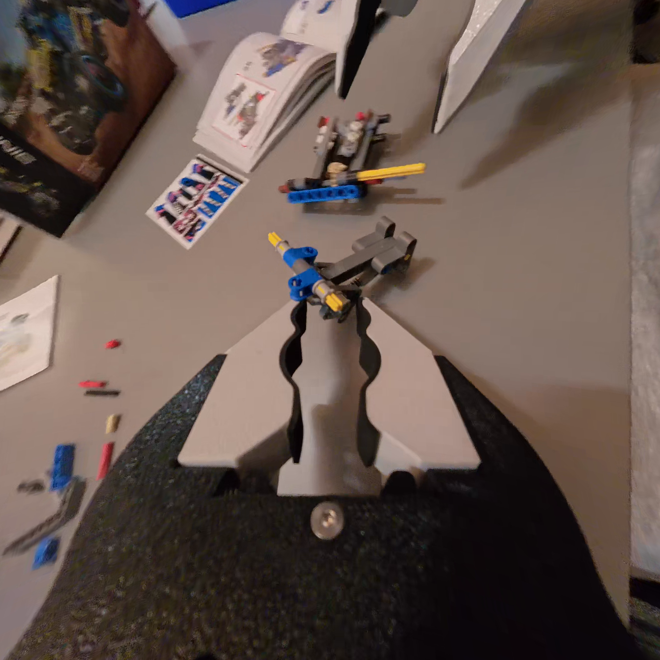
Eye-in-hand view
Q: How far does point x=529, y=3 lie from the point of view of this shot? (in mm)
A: around 108 millimeters
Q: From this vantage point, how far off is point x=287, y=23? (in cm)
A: around 28.0 centimeters
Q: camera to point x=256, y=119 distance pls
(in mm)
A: around 244 millimeters
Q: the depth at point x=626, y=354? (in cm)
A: around 12.3 centimeters
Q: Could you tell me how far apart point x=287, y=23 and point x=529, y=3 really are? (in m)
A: around 0.278 meters
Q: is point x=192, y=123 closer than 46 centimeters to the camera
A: yes
